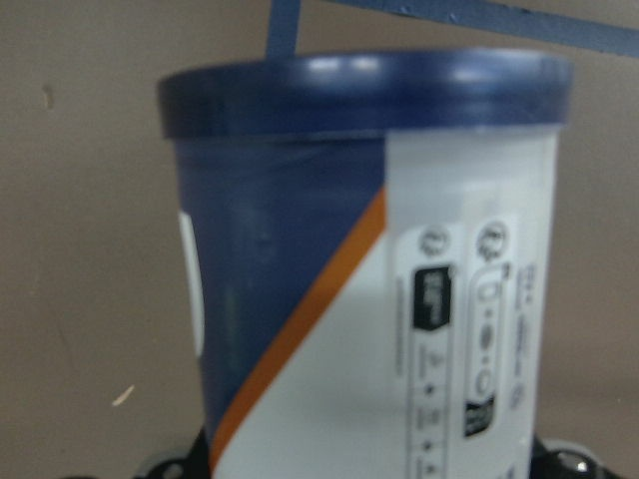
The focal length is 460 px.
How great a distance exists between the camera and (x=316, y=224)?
85 mm

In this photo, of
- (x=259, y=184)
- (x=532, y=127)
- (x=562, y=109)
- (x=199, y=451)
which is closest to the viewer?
(x=259, y=184)

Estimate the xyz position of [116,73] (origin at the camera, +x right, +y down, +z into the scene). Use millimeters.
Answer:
(-68, -56, 155)

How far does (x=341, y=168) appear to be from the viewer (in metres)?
0.08

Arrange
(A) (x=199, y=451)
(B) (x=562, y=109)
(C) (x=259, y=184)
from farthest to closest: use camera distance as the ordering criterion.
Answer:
(B) (x=562, y=109) > (A) (x=199, y=451) > (C) (x=259, y=184)

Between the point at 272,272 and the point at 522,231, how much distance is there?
0.08m

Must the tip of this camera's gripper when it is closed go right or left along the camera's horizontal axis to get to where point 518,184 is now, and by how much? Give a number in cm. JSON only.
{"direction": "right", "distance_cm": 4.3}

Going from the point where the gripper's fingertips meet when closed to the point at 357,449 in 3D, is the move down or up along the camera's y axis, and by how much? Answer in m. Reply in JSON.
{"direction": "up", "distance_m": 0.017}

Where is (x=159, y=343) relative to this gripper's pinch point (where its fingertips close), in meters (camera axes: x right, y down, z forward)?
(-0.069, -0.021, 0.003)

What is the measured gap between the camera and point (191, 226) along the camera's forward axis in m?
0.11

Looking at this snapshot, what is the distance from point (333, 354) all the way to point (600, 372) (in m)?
0.15

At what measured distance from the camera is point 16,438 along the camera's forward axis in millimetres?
162

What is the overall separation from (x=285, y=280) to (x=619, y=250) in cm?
15.2

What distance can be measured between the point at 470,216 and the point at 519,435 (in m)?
0.06

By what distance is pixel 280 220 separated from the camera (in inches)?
3.39

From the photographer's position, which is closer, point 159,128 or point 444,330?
point 444,330

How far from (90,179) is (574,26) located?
181 millimetres

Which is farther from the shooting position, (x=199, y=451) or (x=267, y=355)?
(x=199, y=451)

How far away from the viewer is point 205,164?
0.312 ft

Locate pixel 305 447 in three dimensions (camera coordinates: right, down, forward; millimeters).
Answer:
(-3, 40, 91)

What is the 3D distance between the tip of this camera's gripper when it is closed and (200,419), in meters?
0.06

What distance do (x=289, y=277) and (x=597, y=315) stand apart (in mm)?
149

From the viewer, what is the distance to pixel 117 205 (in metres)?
0.16

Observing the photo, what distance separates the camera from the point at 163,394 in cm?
16.6

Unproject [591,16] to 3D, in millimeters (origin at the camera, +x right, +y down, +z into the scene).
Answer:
(100, -83, 170)

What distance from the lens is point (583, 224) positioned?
0.18 metres

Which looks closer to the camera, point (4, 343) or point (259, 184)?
point (259, 184)
